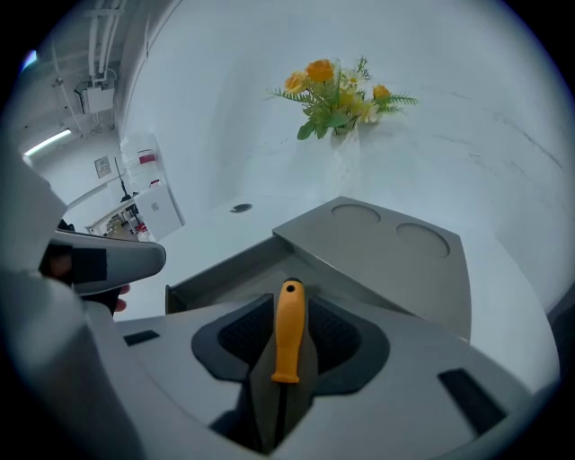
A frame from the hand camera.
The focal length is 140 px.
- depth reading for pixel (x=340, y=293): 14.2 cm
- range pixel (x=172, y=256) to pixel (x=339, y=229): 32.7 cm
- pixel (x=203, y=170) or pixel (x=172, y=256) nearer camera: Pixel (x=172, y=256)
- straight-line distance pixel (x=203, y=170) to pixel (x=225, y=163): 17.7 cm
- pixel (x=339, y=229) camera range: 17.3 cm
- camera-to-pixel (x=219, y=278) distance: 15.8 cm
